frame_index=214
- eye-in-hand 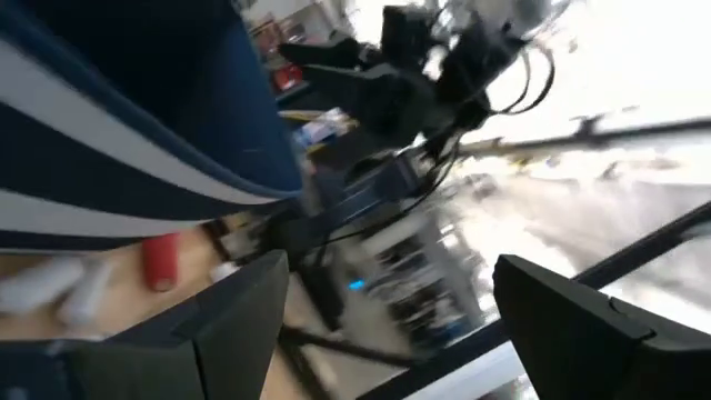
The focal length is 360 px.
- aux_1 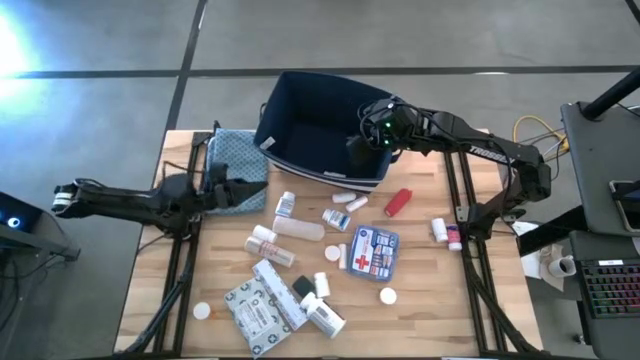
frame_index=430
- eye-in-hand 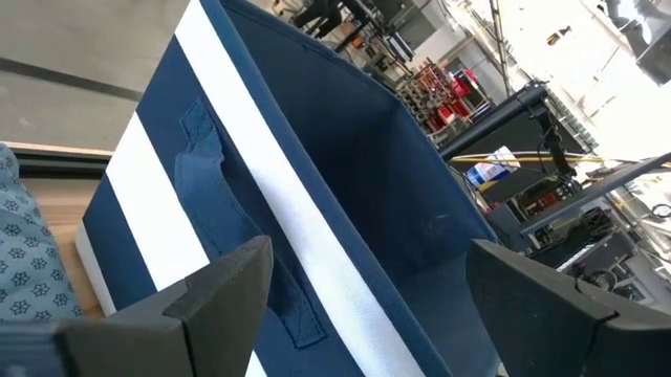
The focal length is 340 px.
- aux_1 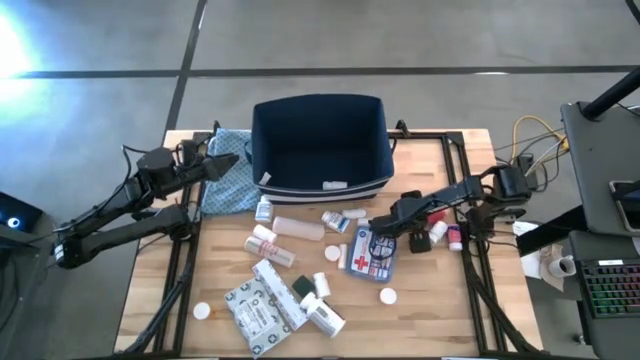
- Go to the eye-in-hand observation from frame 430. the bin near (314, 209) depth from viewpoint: 15.2 cm
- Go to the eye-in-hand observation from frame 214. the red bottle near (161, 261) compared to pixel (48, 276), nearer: pixel (48, 276)
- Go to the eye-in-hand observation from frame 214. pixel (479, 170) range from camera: 393.7 cm
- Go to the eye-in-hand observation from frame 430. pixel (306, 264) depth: 15.4 cm
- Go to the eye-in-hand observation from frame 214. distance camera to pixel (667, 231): 72.0 cm
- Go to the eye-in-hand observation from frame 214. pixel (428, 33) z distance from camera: 34.3 cm
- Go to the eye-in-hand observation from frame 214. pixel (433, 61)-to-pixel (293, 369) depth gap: 37.3 cm
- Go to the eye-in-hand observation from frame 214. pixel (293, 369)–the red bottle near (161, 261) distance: 38.8 cm
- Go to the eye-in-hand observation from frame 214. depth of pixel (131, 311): 41.7 cm
